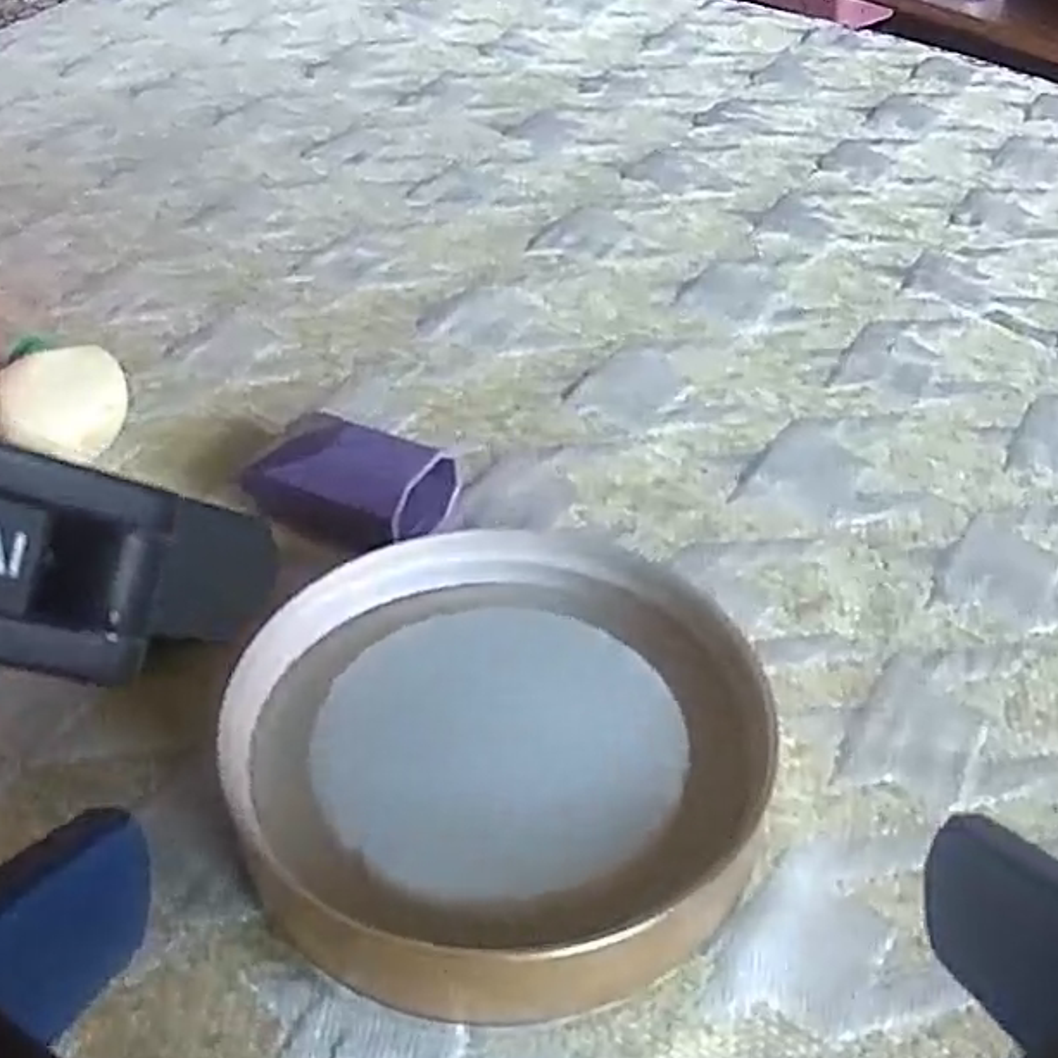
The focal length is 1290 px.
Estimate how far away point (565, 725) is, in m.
0.145
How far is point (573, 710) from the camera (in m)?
0.147
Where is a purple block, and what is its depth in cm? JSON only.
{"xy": [335, 480], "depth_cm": 22.9}
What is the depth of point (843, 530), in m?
0.240
